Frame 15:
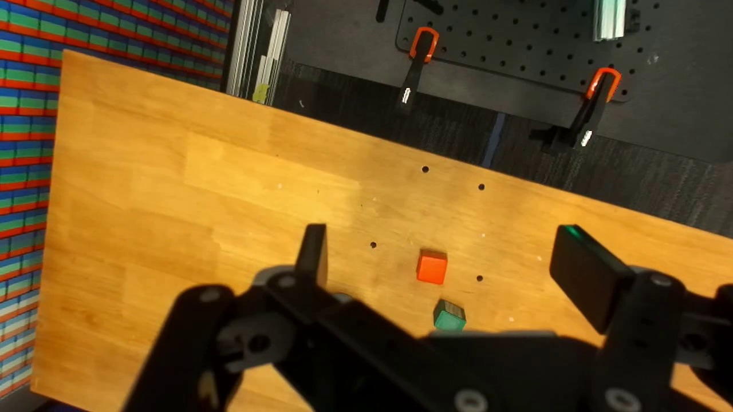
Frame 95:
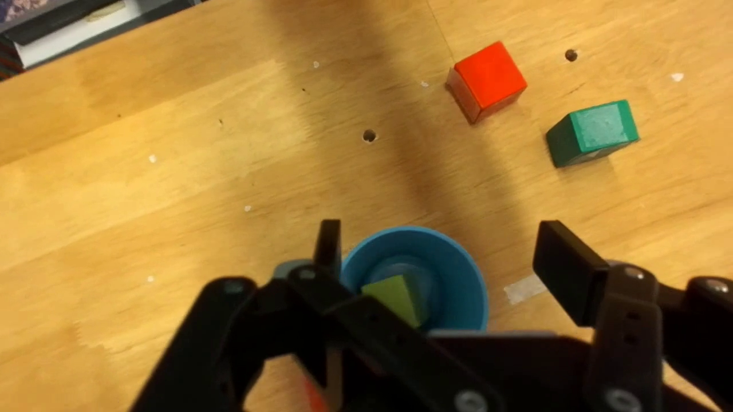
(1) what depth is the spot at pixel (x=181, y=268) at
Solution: 302 mm
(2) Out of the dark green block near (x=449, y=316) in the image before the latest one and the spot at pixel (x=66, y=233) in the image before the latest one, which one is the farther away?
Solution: the spot at pixel (x=66, y=233) in the image before the latest one
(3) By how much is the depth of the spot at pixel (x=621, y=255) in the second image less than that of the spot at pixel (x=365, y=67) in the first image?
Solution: 305 mm
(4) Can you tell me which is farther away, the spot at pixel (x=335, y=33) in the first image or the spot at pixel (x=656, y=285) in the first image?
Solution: the spot at pixel (x=335, y=33) in the first image
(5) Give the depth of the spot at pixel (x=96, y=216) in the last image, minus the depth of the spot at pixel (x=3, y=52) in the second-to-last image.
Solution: -251 mm
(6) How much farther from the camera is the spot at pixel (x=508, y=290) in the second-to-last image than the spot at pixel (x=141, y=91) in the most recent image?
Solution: 275 mm
